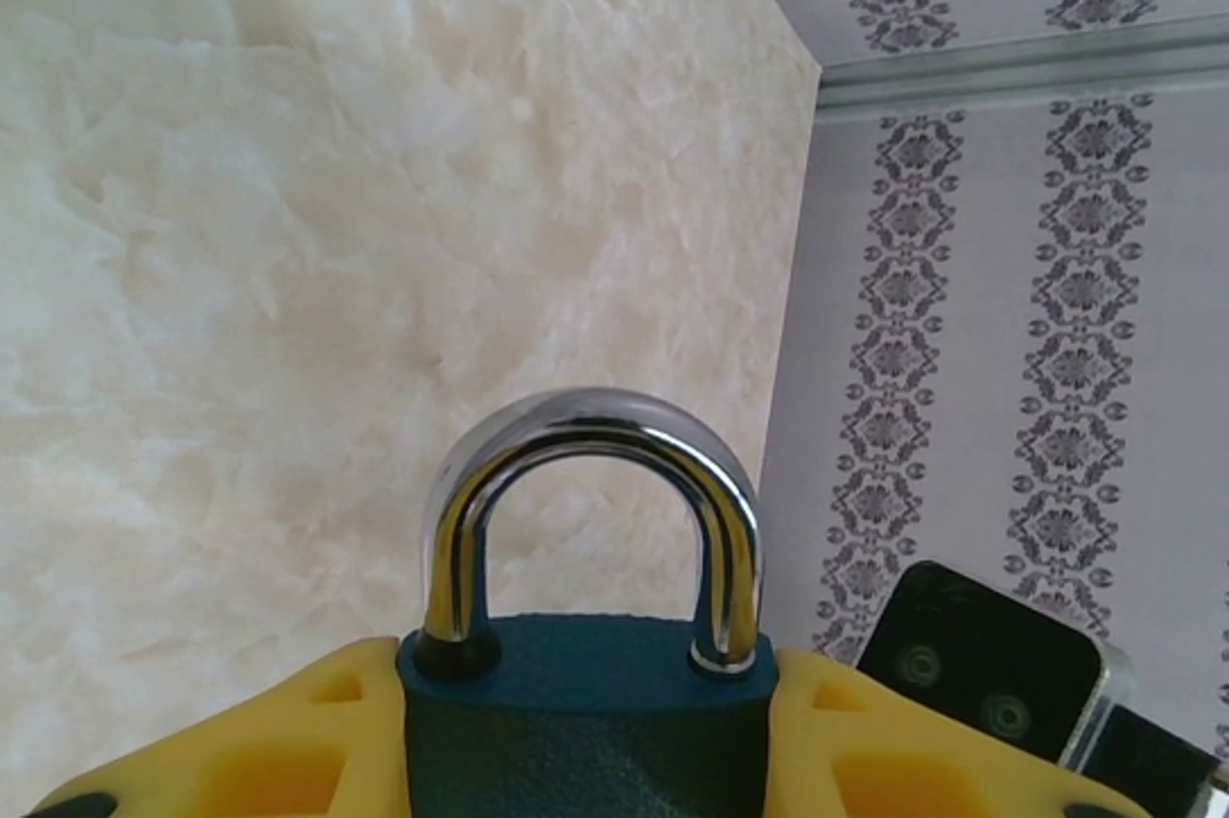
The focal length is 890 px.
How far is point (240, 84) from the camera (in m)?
0.292
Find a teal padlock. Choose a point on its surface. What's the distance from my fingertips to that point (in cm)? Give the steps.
Where the fingertips would meet: pixel (586, 707), depth ~ 9.4 cm
Teal padlock: pixel (581, 749), depth ~ 7.6 cm
Ahead = object depth - fingertip depth = 7.6 - 9.4 = -1.8 cm
Right of the fingertips ~ -0.1 cm
Down from the fingertips ~ -0.3 cm
Total distance = sqrt(ahead**2 + right**2 + down**2) = sqrt((-1.8)**2 + (-0.1)**2 + (-0.3)**2) = 1.8 cm
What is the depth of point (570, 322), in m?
0.460
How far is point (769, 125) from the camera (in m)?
0.661
